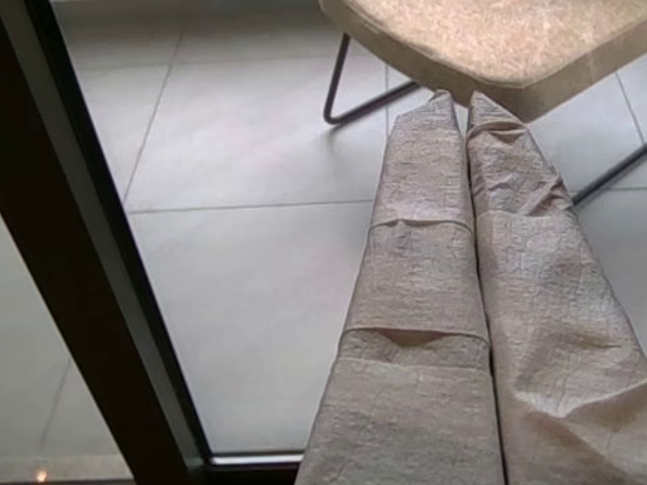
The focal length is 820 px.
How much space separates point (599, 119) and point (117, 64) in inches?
46.82

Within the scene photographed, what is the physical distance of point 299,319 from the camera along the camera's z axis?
1517 mm

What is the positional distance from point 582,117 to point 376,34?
1.787ft

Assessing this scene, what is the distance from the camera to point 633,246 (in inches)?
59.48

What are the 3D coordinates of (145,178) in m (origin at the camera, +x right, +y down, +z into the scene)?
(-0.379, -0.139, 1.824)

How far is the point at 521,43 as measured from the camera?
1373mm

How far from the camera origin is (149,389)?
1041mm

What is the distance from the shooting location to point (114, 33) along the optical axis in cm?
220.1

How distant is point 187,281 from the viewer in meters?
1.62

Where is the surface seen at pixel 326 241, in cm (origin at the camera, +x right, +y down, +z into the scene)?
(0.9, -0.2, 162.4)

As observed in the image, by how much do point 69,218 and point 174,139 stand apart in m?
1.07

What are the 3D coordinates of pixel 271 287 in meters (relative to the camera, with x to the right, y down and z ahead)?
(-0.092, 0.085, 1.574)

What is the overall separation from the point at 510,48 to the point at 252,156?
0.66 meters

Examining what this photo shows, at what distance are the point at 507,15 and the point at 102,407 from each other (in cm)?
93.5

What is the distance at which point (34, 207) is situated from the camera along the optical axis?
838mm

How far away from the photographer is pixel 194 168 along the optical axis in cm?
182.3

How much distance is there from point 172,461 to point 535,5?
983 millimetres

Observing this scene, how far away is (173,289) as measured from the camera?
160.3 centimetres
